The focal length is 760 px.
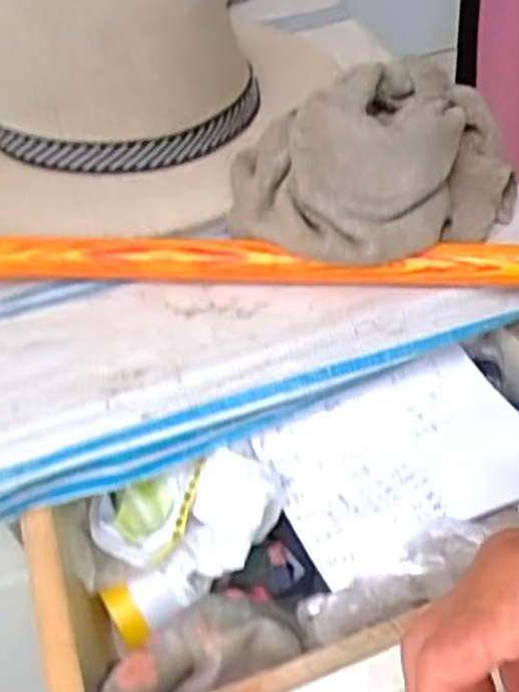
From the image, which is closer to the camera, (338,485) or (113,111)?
(338,485)

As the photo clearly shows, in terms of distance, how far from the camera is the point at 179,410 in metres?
0.423

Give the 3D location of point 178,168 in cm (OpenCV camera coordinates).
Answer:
(-5.4, -12.4, 56.0)

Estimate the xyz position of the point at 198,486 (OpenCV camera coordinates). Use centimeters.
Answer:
(-3.2, 7.8, 43.0)

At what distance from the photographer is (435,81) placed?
49.8cm

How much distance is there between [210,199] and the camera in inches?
20.59

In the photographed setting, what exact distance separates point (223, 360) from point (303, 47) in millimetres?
366

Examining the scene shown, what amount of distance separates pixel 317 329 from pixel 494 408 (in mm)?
117

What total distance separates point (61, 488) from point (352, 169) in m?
0.236

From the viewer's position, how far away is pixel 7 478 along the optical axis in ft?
1.349

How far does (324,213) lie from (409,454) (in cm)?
14.7

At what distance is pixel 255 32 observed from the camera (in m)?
0.694

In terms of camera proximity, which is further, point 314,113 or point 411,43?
point 411,43

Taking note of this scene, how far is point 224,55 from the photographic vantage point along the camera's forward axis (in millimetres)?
579

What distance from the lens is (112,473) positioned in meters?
0.419

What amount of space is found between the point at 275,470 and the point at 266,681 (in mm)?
129

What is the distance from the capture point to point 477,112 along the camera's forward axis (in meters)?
0.508

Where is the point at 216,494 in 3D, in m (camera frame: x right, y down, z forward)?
(-0.022, 0.082, 0.425)

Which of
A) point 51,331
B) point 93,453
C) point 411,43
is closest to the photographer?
point 93,453

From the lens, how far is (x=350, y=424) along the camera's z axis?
45.3cm

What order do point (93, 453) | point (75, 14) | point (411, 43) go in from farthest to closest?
point (411, 43) → point (75, 14) → point (93, 453)

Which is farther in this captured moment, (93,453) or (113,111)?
(113,111)

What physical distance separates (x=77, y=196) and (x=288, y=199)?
15.7 centimetres
